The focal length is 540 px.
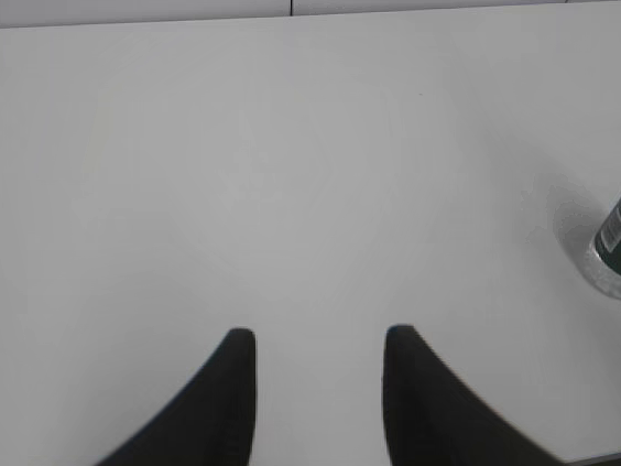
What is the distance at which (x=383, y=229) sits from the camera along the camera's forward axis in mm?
484

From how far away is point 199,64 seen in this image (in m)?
0.634

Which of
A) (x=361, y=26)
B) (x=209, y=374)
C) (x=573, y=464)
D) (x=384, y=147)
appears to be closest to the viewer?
(x=209, y=374)

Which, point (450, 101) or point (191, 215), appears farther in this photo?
point (450, 101)

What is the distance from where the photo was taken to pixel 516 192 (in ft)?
1.706

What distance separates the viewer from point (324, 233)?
479mm

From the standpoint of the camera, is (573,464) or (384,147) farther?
(384,147)

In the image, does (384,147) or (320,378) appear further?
(384,147)

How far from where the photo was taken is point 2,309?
1.377 feet

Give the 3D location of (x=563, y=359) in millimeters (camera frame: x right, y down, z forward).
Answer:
(188, 94, 412)

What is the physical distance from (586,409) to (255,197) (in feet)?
1.019

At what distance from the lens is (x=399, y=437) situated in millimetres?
106

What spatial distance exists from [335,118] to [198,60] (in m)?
0.190

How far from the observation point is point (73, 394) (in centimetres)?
38.0

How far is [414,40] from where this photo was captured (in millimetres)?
688

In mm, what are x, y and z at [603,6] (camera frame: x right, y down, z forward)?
(414, -320, 758)

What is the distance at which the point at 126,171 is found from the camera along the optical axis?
1.700ft

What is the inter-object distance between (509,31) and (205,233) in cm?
50.0

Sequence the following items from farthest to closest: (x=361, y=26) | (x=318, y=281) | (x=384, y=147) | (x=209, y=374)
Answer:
(x=361, y=26) → (x=384, y=147) → (x=318, y=281) → (x=209, y=374)

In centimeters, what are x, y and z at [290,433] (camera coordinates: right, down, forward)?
(-1.4, 13.3, 36.8)

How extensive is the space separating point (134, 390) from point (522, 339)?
287 millimetres

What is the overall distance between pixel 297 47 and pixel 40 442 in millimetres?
503

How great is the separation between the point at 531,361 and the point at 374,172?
0.723 feet
